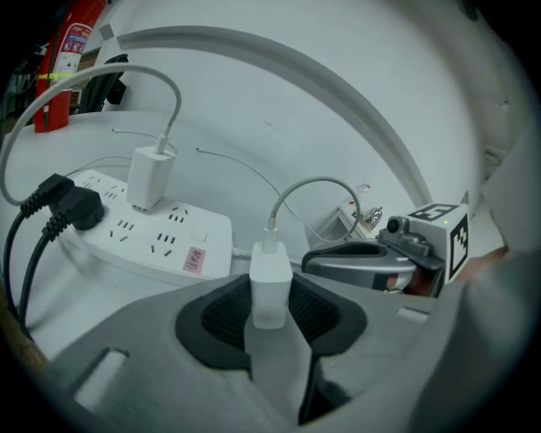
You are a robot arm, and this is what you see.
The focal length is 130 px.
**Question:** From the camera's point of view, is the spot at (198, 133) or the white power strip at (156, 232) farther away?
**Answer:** the spot at (198, 133)

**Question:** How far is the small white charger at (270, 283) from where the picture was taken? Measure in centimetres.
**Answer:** 9.6 cm

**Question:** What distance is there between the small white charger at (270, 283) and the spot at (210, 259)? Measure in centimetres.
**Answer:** 6.1 cm

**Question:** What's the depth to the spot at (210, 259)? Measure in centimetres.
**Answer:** 11.2 cm

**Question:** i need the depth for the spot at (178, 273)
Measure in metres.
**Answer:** 0.088 m

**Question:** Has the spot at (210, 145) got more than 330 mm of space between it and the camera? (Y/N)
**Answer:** Y

